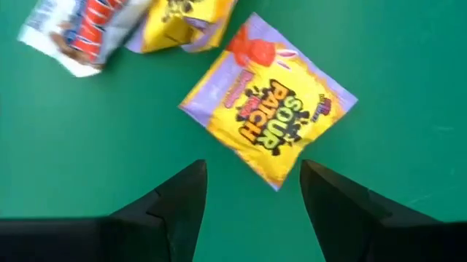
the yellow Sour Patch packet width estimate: 0.075 m
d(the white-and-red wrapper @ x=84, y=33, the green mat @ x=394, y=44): 0.180 m
